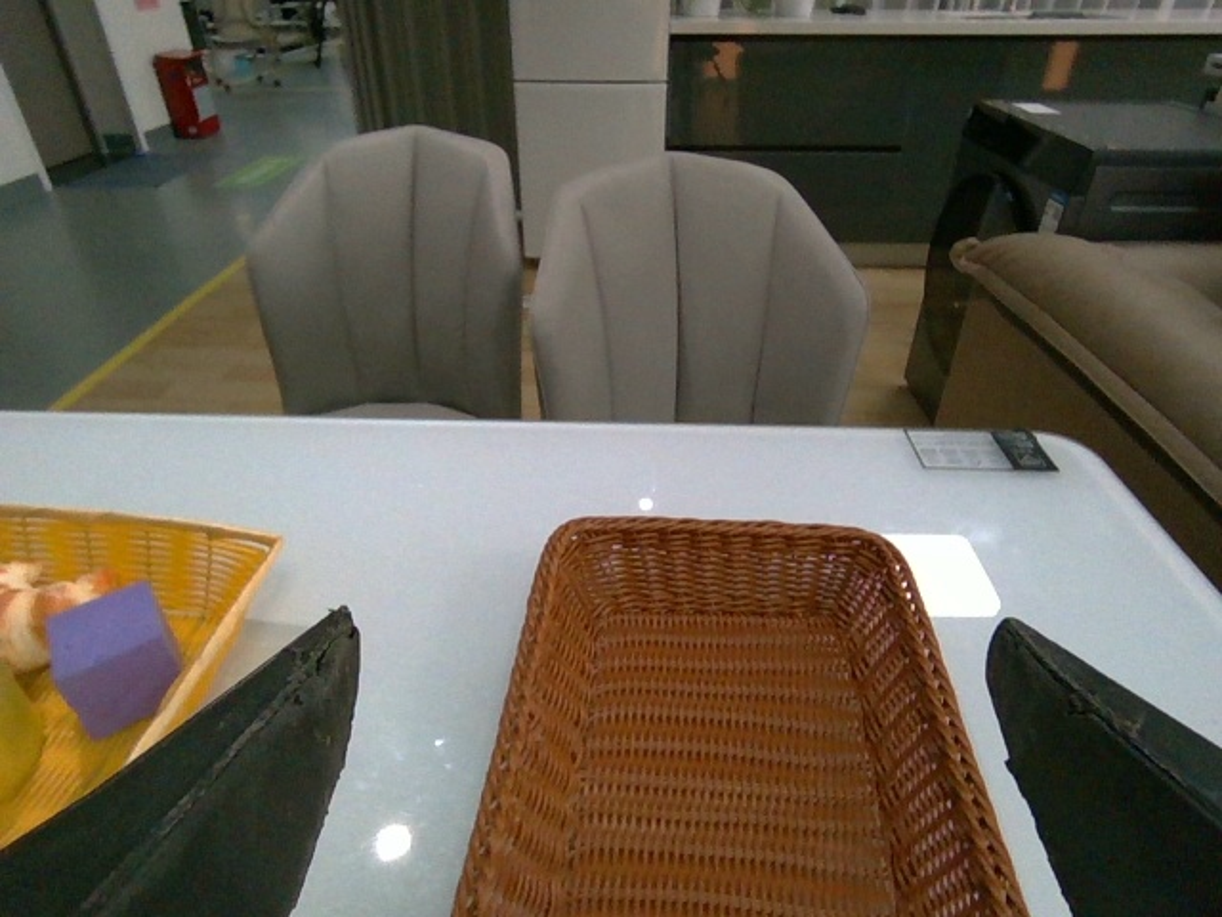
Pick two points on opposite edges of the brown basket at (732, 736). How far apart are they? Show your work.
Actual size ~ 24.5 cm
Edges: (504, 716), (960, 718)
Apparent size = sqrt((960 - 504)**2 + (718 - 716)**2) = 456 px
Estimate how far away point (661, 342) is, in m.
1.063
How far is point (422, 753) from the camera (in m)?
0.462
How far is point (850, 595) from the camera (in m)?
0.543
